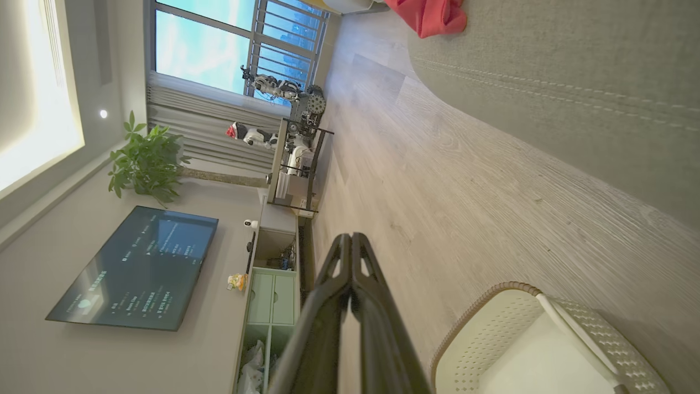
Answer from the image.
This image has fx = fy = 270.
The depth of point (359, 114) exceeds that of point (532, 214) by 1.28 m.
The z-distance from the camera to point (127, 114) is 3.50 m.
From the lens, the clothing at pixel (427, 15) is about 0.32 m away.
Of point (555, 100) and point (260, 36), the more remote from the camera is point (260, 36).
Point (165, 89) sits 3.49 m from the camera.
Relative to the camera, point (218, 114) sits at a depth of 3.66 m.
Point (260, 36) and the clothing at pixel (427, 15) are 3.85 m apart.
